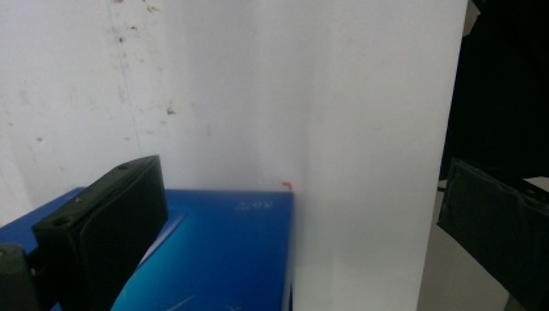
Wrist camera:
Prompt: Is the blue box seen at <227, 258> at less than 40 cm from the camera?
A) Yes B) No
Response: A) Yes

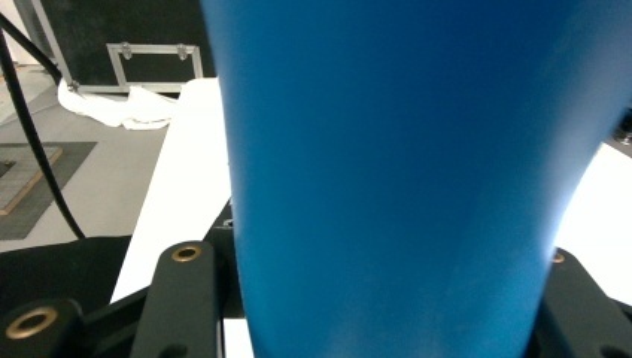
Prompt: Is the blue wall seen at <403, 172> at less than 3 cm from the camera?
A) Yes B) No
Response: B) No

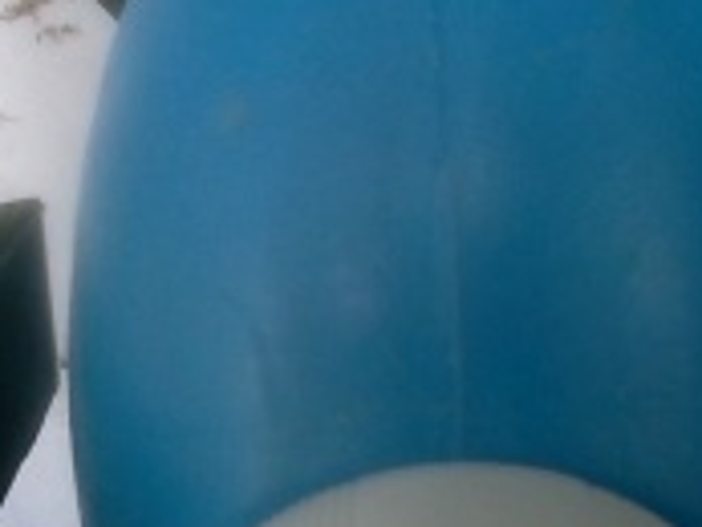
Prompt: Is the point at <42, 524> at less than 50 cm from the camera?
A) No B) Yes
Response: B) Yes

